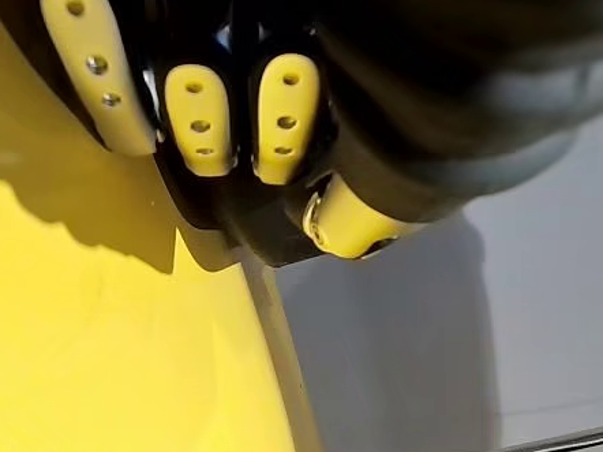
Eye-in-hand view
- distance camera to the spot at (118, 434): 11 centimetres
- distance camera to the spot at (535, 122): 7 centimetres
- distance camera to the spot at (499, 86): 7 centimetres
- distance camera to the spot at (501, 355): 68 centimetres
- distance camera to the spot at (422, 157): 8 centimetres
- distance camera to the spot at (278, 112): 9 centimetres
